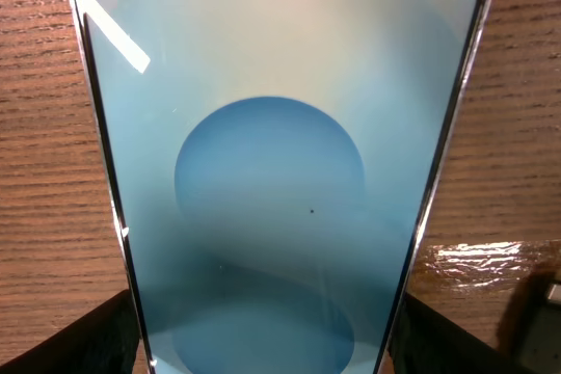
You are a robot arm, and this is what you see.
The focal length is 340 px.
finger-to-phone near column 274, row 102 gap (centimetres): 5.9
